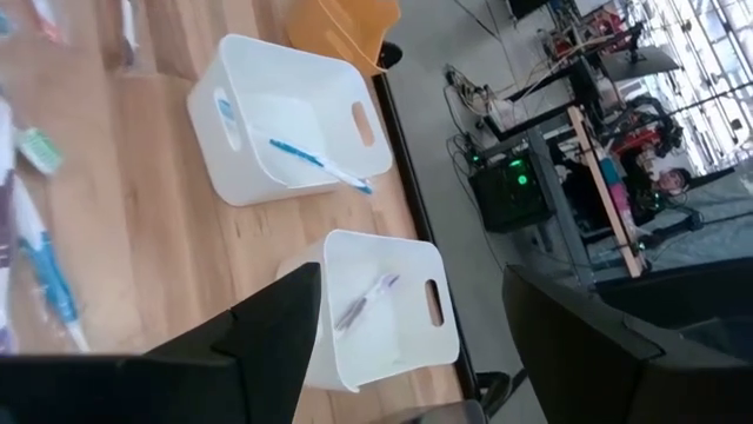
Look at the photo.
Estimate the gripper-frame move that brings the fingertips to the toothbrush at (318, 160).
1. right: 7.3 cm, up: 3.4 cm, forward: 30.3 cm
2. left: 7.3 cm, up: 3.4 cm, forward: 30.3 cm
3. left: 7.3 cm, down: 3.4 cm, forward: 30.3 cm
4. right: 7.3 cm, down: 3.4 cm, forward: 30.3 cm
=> 3. left: 7.3 cm, down: 3.4 cm, forward: 30.3 cm
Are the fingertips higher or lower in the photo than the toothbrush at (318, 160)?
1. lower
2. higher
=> 1. lower
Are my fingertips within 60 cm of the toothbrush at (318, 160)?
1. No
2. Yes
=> 2. Yes
